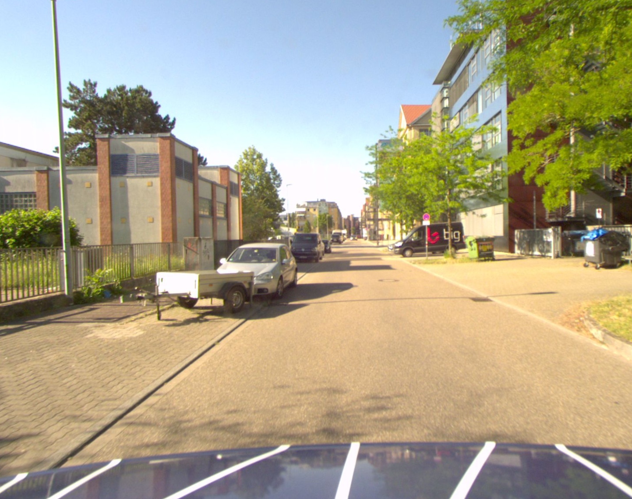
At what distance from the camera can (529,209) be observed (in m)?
25.2

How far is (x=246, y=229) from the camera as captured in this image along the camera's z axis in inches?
1367

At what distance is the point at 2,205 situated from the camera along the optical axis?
1922 centimetres

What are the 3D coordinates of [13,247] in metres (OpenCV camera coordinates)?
(-10.09, -0.07, 14.64)

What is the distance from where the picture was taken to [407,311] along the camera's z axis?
8.69 m

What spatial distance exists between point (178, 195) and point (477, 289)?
14115 mm

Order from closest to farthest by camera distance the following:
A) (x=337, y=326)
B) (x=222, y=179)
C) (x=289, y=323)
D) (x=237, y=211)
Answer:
(x=337, y=326) < (x=289, y=323) < (x=222, y=179) < (x=237, y=211)

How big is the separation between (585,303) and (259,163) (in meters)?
48.0

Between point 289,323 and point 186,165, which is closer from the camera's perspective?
point 289,323

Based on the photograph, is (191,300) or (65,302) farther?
(65,302)

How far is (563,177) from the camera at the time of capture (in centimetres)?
1322

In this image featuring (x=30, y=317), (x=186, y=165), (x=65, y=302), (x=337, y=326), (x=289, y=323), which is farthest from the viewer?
(x=186, y=165)

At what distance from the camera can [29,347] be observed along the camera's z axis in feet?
22.0

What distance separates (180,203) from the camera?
1951 centimetres

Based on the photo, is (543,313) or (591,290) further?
(591,290)

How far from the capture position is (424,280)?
14.5 meters

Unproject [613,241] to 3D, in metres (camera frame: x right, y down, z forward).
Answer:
(11.19, -0.29, 13.83)

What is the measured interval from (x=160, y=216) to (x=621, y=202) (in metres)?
28.0

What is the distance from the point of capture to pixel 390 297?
1063cm

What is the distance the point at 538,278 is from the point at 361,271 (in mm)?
7748

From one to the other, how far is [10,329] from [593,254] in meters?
17.7

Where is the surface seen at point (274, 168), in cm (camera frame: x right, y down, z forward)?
(-514, -1097, 5449)

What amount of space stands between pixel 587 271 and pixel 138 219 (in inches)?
747
